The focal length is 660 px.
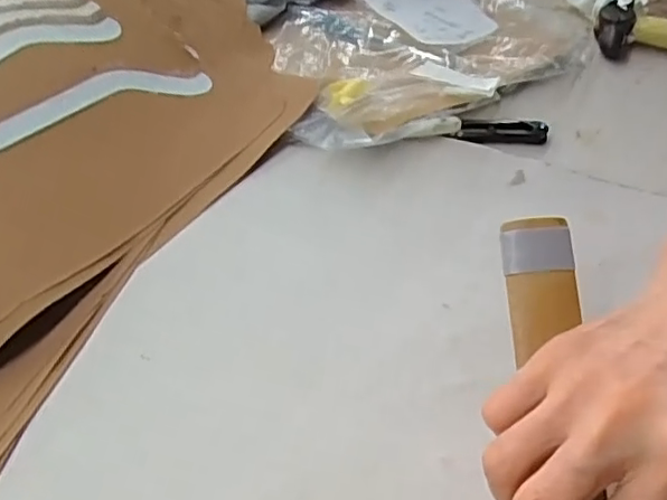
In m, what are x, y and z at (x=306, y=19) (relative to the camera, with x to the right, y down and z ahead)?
(-0.019, -0.177, 0.510)

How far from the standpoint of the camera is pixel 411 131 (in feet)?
1.370

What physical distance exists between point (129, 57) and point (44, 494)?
0.278 m

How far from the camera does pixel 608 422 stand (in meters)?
0.210

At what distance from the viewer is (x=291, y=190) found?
40.5cm

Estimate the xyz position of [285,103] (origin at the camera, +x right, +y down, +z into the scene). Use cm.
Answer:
(-3.0, -9.8, 44.4)

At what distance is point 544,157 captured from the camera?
40.9 cm

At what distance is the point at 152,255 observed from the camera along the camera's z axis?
0.369 m

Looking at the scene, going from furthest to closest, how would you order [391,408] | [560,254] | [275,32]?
[275,32] → [391,408] → [560,254]

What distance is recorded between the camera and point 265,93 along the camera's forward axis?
1.493ft

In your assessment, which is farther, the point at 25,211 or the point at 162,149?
the point at 162,149

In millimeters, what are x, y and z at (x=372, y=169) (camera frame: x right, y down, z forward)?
(25, -50, 411)

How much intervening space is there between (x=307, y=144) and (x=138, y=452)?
20.6 cm

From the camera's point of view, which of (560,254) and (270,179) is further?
(270,179)

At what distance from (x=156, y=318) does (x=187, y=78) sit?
0.183 metres

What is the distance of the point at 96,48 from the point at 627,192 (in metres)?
0.349

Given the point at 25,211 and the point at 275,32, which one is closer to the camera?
the point at 25,211

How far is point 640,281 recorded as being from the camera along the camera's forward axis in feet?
1.122

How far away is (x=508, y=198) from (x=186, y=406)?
0.217 metres

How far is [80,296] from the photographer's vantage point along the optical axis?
348 mm

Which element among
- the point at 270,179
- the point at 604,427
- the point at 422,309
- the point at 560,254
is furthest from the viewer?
the point at 270,179

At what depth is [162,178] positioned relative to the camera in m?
0.401

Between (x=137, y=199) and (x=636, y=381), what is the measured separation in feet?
0.930
